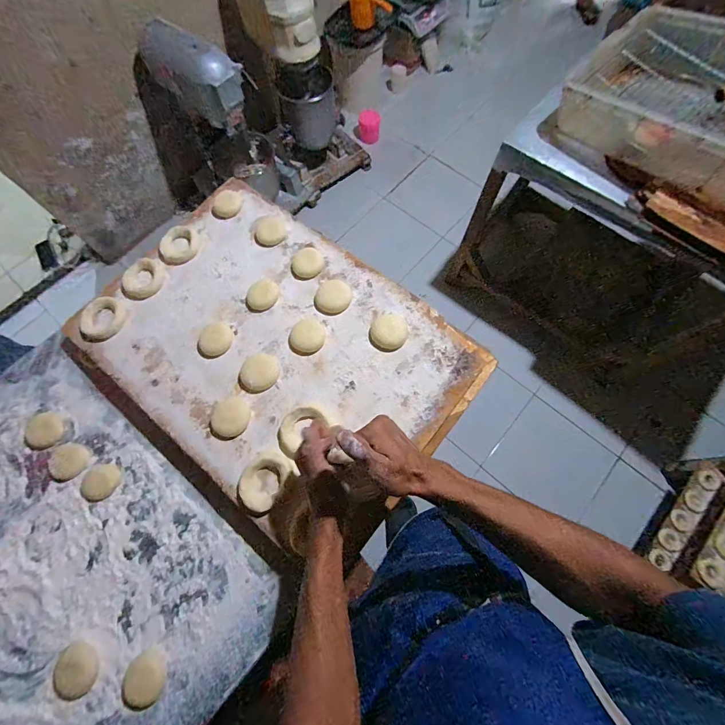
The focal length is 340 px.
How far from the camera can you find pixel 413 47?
2139 millimetres

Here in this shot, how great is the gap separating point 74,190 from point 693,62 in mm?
2251

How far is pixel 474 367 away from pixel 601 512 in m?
1.434

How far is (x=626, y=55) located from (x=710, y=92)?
25.7cm

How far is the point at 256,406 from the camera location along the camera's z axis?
0.521 metres

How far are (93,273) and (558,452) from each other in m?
2.352

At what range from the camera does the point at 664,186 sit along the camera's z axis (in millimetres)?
844

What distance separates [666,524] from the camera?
42.18 inches

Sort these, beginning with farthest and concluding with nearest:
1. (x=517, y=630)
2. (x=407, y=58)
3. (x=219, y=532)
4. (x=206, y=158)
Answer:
(x=407, y=58) → (x=206, y=158) → (x=219, y=532) → (x=517, y=630)

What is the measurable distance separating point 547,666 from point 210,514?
0.460 metres

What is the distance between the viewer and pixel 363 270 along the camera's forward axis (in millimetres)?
592

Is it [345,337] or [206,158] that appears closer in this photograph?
[345,337]

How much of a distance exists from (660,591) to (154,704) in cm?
60.7

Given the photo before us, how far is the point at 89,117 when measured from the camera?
140.8 cm

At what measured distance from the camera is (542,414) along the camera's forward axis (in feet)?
4.918

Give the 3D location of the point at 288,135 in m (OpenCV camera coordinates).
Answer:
(-0.351, -1.076, 1.620)

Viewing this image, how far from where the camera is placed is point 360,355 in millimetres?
537

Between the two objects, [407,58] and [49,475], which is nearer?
[49,475]

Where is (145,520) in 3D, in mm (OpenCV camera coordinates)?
(-328, 238, 516)

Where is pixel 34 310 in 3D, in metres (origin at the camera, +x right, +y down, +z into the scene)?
(-1.525, -0.241, 1.591)

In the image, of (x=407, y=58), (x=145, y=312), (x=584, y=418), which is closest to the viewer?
(x=145, y=312)

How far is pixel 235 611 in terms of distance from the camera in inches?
18.68

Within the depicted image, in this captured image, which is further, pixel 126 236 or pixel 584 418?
pixel 126 236
